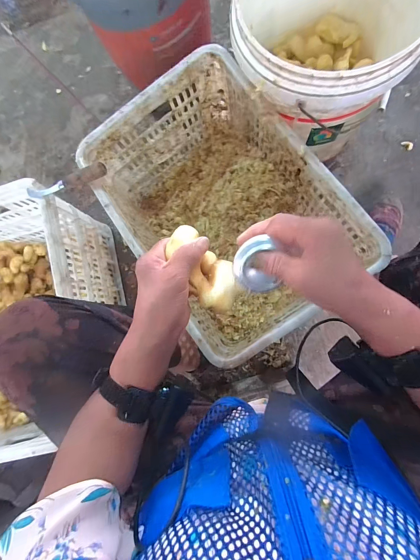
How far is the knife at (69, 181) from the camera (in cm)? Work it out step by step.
Edge pixels: (29, 197), (106, 168)
Real size across the line of sight ≈ 16.0 cm
Size in pixels = √((106 - 29)² + (197 - 168)²) = 82 px
Focal length ≈ 260 px
Distance = focal length × real size / size in pixels = 260 × 16.0 / 82 = 50.7 cm
